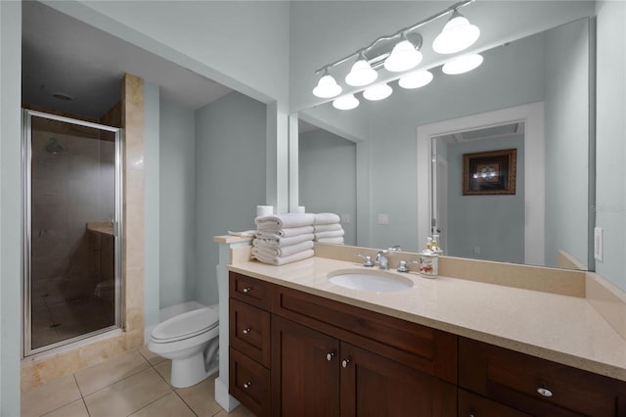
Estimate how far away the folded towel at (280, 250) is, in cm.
153.8
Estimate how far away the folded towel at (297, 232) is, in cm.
157.3
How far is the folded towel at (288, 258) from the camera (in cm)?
154.2
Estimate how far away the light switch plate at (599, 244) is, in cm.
87.5
